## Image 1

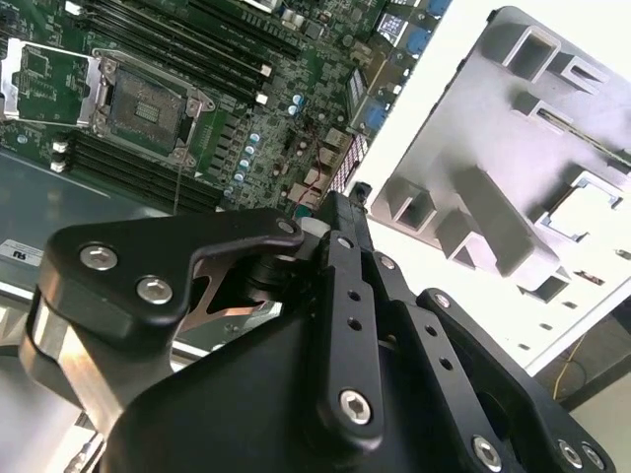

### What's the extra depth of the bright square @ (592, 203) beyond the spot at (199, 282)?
26.6 centimeters.

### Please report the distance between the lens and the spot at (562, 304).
45.5 centimeters.

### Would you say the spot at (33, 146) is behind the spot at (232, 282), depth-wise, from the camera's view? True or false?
True.

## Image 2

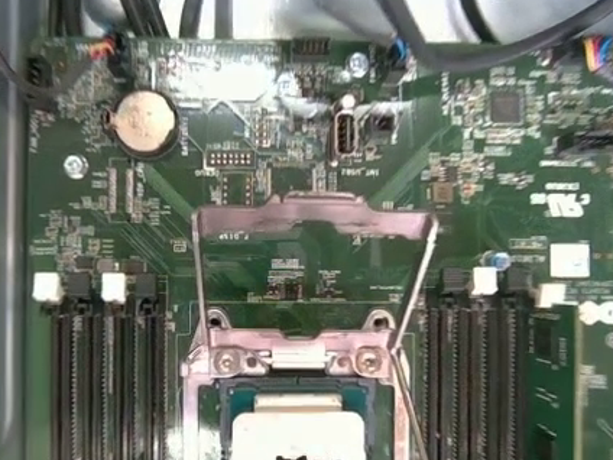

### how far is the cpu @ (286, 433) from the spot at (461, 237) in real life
8.9 centimeters.

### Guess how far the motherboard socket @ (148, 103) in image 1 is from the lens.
32.7 centimeters.

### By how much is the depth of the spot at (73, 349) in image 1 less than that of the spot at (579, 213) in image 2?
13.4 centimeters.

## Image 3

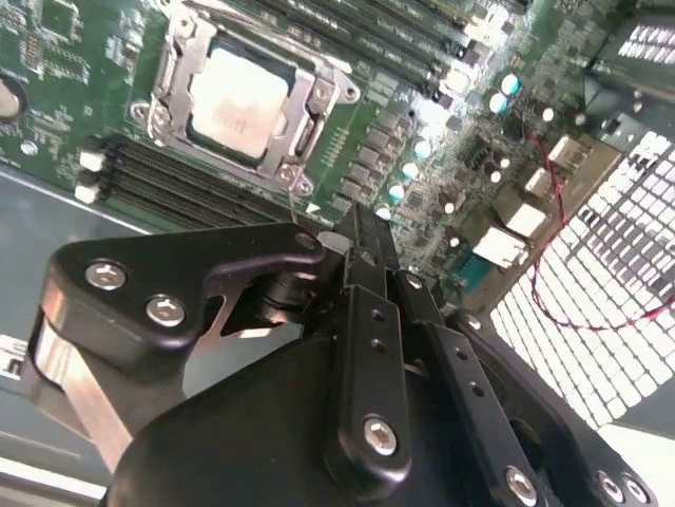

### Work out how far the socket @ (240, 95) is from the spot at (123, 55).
6.2 centimeters.

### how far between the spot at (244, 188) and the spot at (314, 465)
19.5 centimeters.

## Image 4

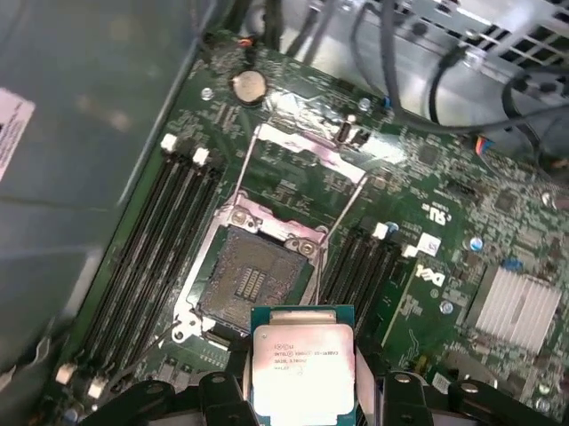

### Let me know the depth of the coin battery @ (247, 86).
22.0 centimeters.

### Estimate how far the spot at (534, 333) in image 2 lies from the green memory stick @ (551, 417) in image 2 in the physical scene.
2.7 centimeters.

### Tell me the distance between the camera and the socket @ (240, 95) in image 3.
20.3 centimeters.

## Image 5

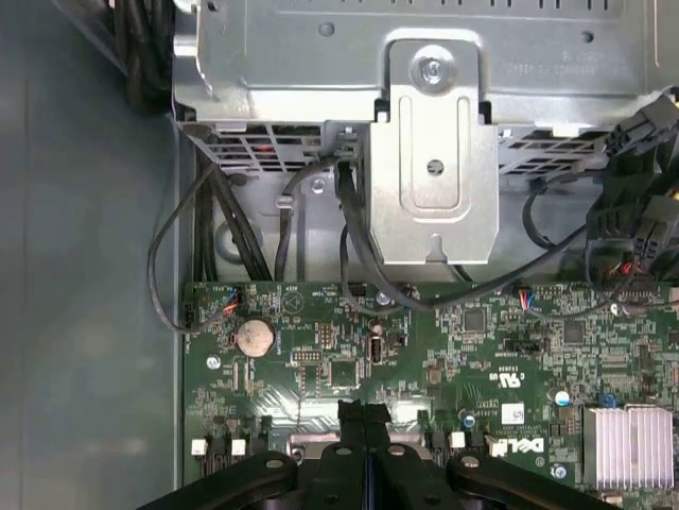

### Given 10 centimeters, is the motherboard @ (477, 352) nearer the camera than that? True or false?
False.

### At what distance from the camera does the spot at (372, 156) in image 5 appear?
15.6 centimeters.

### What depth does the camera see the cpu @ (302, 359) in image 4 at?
14.3 centimeters.

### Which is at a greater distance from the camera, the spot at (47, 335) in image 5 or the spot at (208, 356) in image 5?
The spot at (208, 356) in image 5.

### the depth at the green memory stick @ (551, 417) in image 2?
17.6 centimeters.

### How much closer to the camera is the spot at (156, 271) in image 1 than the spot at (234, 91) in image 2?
12.2 centimeters.

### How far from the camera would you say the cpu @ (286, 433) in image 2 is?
18.1 centimeters.

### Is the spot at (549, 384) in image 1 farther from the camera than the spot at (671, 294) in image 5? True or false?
True.

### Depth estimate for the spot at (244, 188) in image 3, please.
23.7 centimeters.

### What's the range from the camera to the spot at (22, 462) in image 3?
12.7 centimeters.

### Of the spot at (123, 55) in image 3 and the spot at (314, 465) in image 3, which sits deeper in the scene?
The spot at (123, 55) in image 3.

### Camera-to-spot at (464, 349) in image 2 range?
19.3 centimeters.

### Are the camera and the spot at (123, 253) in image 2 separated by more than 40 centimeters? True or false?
False.

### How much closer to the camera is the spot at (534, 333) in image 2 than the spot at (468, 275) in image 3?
6.4 centimeters.

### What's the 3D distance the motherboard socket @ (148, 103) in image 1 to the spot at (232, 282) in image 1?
27.7 centimeters.

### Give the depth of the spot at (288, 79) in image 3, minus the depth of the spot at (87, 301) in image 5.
5.8 centimeters.

